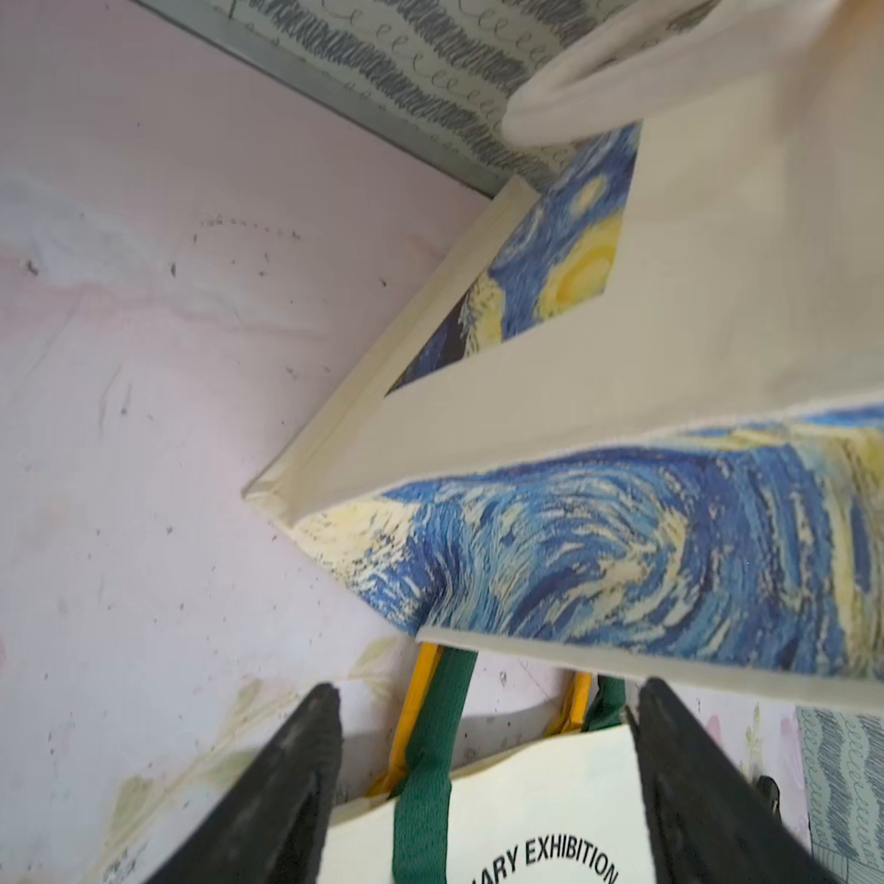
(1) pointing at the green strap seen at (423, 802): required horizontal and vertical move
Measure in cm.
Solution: left by 3.7, then down by 21.0
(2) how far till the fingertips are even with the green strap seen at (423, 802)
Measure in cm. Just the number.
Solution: 9.7
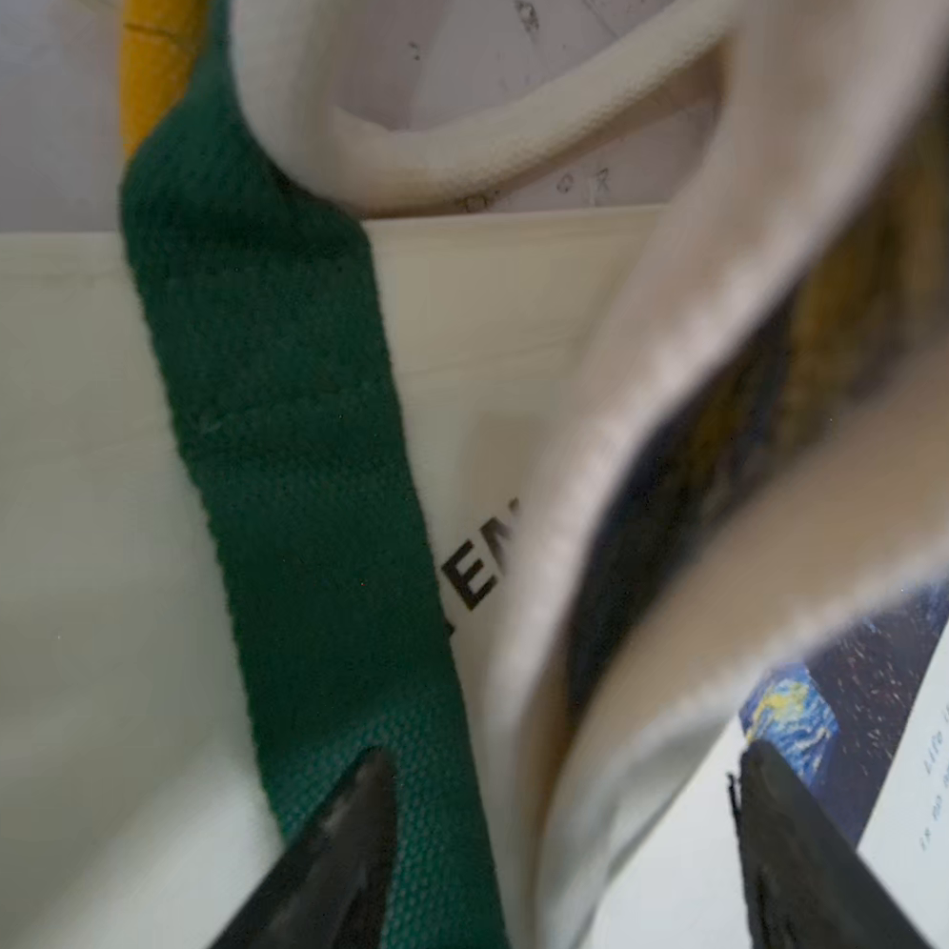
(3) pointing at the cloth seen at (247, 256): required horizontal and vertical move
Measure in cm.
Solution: left by 5.2, then up by 6.3
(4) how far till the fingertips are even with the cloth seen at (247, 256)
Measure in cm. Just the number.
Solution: 4.2
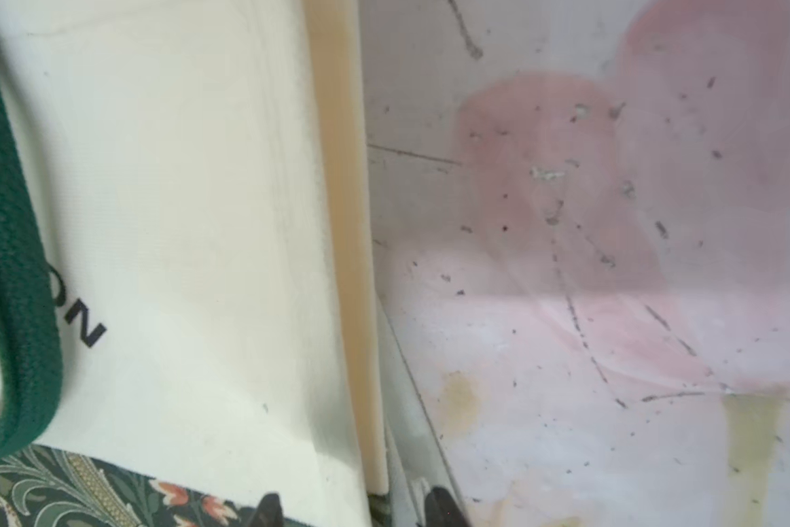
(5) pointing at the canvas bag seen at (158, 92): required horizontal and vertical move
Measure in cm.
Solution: left by 3.6, then up by 7.6
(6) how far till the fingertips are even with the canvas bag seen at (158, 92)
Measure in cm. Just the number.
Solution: 2.6
